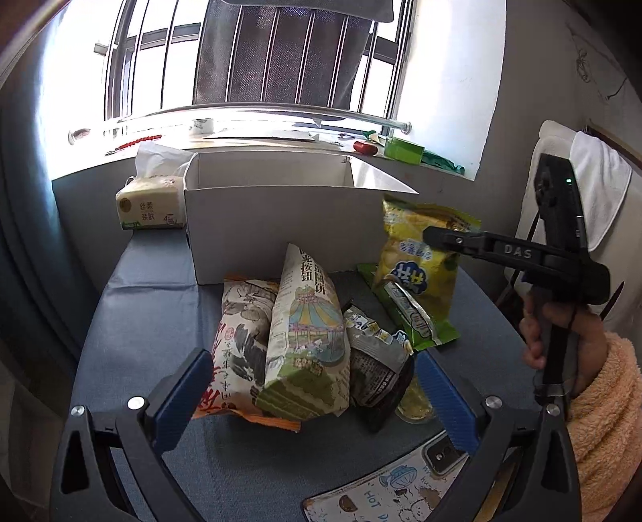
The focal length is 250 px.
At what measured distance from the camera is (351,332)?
19.2 cm

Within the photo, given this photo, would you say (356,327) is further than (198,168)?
No

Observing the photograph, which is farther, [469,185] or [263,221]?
[469,185]

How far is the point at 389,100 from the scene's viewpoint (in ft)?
2.75

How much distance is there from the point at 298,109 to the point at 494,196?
29.83 inches

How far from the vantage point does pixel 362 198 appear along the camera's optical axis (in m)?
0.27

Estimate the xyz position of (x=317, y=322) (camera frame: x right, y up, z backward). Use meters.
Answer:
(0.001, -0.029, -0.164)

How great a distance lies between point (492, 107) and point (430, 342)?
29.32 inches

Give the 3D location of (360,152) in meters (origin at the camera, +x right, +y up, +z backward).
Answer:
(0.101, 0.282, -0.497)

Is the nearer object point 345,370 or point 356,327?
point 345,370

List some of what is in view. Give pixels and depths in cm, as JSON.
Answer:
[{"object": "green packet", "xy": [417, 317], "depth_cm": 25.3}, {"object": "open white cardboard box", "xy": [281, 225], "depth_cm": 25.7}, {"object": "green box", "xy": [403, 149], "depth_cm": 50.5}, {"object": "dark grey packet", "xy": [373, 349], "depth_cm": 17.6}, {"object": "tissue pack", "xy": [151, 205], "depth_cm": 32.5}, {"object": "beige-and-green biscuit bag", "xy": [305, 329], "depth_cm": 15.9}]

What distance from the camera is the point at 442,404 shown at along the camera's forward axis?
0.08m

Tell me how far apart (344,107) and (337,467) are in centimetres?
104.8

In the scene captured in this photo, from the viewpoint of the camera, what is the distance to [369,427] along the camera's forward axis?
6.76 inches

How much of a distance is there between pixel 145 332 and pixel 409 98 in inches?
46.22

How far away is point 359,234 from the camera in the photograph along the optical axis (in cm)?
30.1

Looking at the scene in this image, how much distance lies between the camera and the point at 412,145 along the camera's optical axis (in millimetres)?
493

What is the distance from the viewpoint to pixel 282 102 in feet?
2.36
